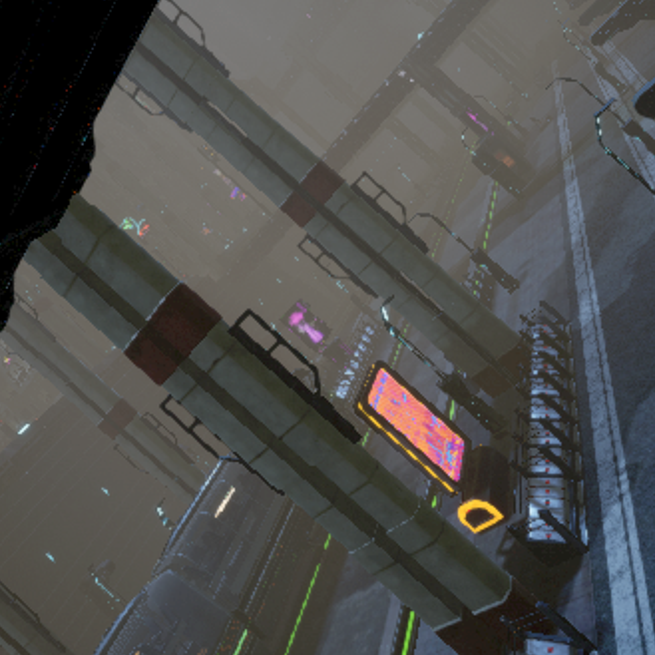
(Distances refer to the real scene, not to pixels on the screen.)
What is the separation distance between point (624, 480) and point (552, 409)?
4.00 meters

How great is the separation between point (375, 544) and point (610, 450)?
6697mm

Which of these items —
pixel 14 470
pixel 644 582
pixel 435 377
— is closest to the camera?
pixel 644 582

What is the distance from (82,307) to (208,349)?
300cm

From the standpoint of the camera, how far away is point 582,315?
2377 centimetres

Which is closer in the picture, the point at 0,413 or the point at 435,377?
the point at 435,377

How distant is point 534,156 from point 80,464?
3932cm

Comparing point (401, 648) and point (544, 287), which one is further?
point (544, 287)

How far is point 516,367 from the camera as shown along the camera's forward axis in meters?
21.2

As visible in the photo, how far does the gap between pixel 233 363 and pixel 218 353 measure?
378 millimetres

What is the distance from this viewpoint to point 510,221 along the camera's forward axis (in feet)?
135

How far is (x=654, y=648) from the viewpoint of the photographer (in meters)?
12.0

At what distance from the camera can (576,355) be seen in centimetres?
2193

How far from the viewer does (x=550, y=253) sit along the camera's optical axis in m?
31.2

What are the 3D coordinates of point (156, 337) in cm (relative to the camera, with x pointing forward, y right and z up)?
(1309, -368, -22)

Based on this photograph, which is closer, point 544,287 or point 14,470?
point 544,287

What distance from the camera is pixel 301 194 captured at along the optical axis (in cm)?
2197

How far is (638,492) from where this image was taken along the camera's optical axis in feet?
49.6

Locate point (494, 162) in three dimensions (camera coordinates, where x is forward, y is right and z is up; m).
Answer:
(44.32, 10.47, 10.85)

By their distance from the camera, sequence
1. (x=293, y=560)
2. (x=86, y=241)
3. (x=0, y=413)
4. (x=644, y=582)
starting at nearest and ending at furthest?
(x=86, y=241), (x=644, y=582), (x=293, y=560), (x=0, y=413)

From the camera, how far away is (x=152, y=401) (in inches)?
1908

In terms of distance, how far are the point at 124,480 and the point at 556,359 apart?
31115 millimetres

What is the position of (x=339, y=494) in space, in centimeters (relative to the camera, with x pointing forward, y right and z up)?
(1405, 14, -360)
